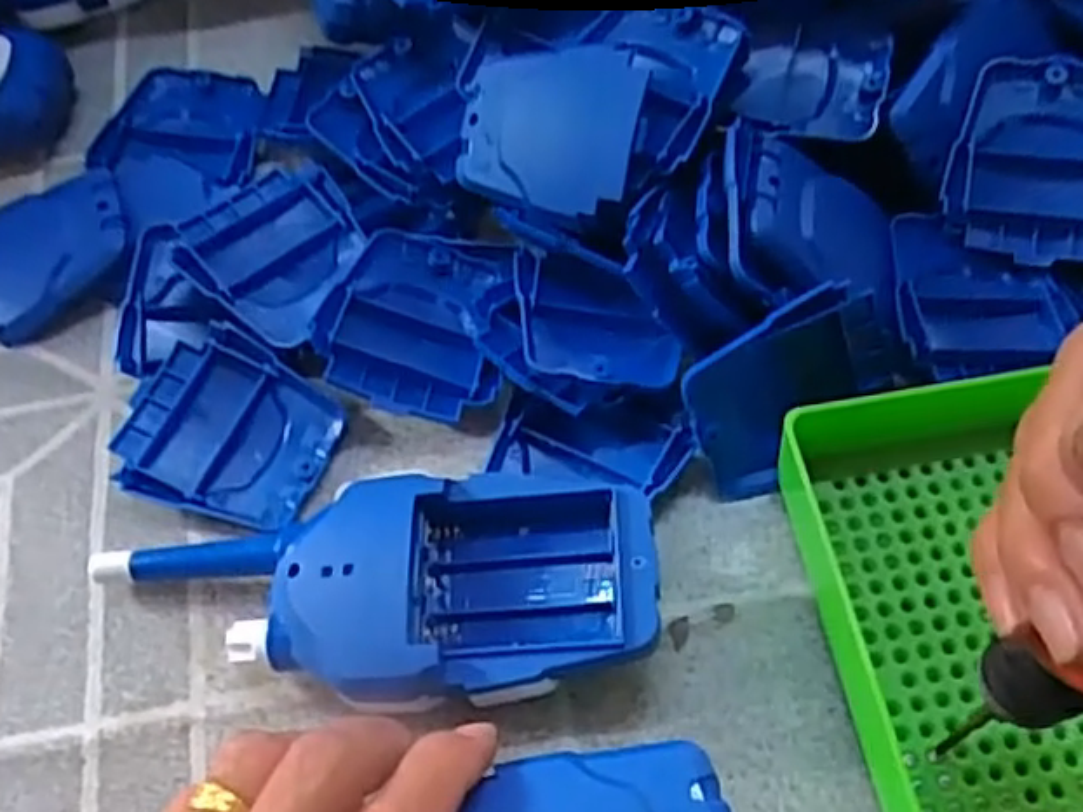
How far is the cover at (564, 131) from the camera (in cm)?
34.2
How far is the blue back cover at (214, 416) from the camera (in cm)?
33.7
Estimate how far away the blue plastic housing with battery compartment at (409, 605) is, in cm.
29.9
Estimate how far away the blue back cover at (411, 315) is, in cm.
34.4
